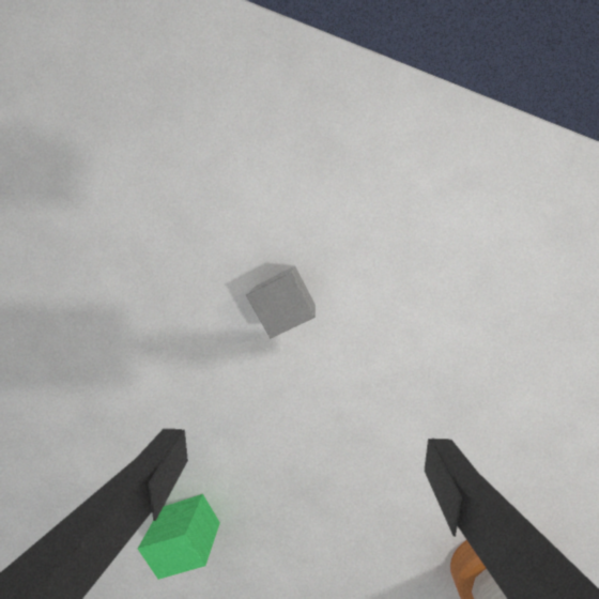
- Could you tell me how far apart point <573, 205> and the cube seen at <282, 302> really are (meters)? No need to be exact. Return JSON.
- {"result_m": 0.22}
- Would you say the cube seen at <282, 302> or point <291, 471> is farther from the camera? Return JSON.
- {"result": "point <291, 471>"}
- Could you tell me how far apart the block seen at <180, 537> and point <169, 378> really are (meters)? No need to be exact. Return JSON.
- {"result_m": 0.14}
- How far away from the viewer does point <369, 39> sit (meters)? No need to be exact. Return JSON.
- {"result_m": 0.76}
- Estimate the real-world distance between point <291, 471> and point <369, 39>. Measure in meters. No need to be exact. Return JSON.
- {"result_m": 0.97}
- Estimate the camera's range to the block seen at <180, 537>. Measure in meters. No need to be exact. Return JSON.
- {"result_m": 0.26}
